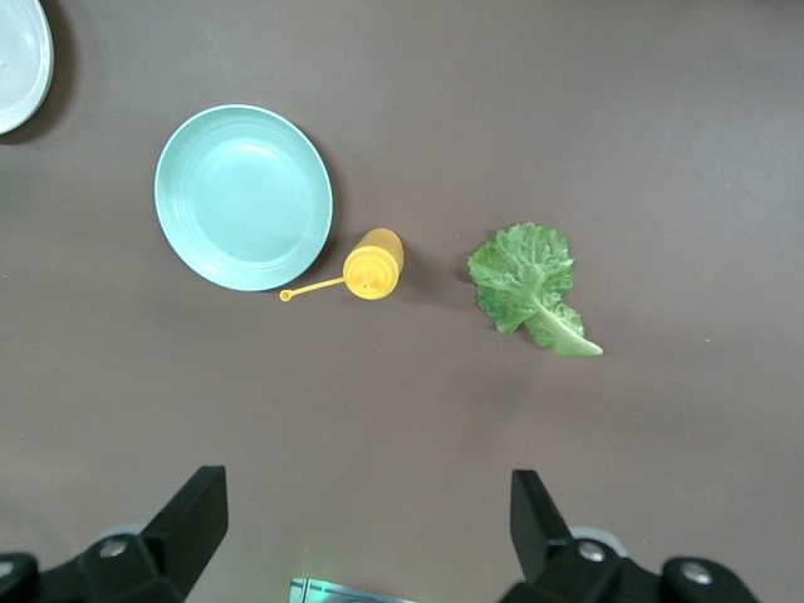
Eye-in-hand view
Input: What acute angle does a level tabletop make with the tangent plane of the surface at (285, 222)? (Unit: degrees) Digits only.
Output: 2
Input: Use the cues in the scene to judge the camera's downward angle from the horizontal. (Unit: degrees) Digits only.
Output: 75
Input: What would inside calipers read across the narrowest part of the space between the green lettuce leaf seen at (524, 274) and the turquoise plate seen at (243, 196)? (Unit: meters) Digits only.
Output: 0.156
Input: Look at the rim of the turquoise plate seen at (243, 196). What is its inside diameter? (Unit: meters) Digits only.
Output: 0.186
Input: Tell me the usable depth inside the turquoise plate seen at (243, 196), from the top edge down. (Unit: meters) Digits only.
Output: 0.020
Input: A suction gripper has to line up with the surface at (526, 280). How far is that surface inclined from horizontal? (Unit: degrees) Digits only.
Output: 7
